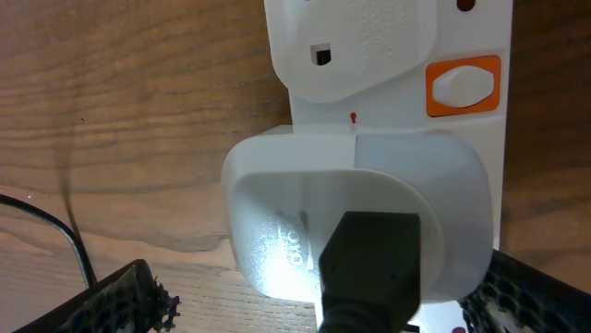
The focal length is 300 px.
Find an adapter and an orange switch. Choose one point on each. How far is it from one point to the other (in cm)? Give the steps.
Adapter: at (355, 213), depth ≈ 6.9 cm
Orange switch: at (465, 87), depth ≈ 8.6 cm
Gap across the image ≈ 4.9 cm
Depth gap = 8.6 - 6.9 = 1.7 cm
Distance = sqrt(gap across the image^2 + depth gap^2) = sqrt(4.9^2 + 1.7^2) = 5.2 cm
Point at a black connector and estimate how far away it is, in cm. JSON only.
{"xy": [370, 268], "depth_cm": 4.7}
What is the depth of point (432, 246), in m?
0.07
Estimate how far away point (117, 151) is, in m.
0.17
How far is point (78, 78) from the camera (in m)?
0.16
